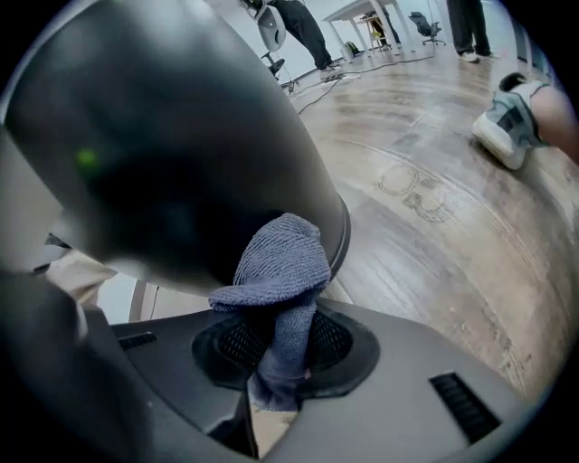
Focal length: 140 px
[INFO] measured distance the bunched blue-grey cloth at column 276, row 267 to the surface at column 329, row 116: 19 in
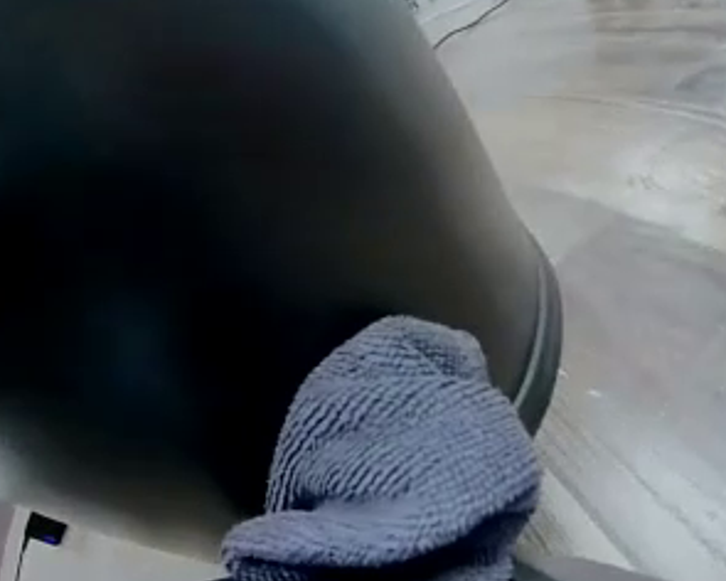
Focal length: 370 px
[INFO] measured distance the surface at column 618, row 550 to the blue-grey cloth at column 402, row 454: 3 in
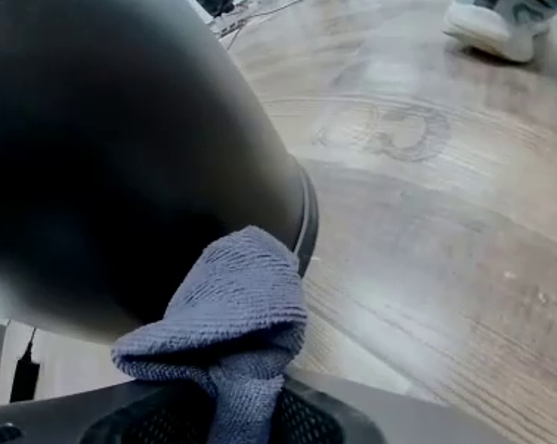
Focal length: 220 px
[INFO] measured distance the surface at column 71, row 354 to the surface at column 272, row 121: 17 in
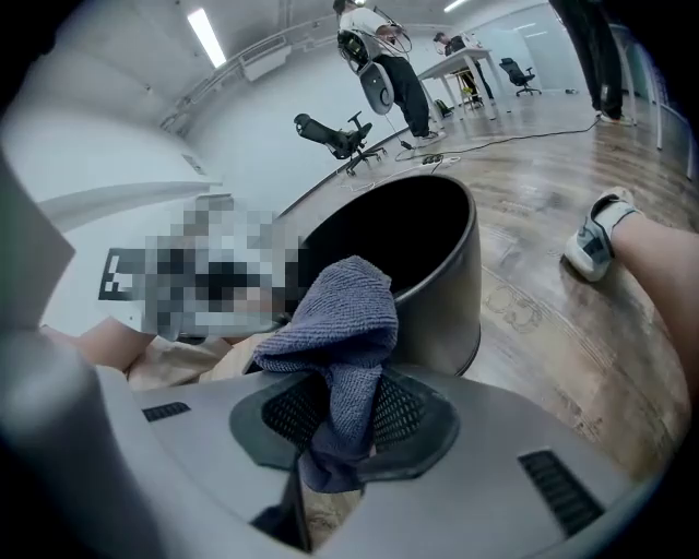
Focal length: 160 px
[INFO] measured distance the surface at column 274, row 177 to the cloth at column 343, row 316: 150 in
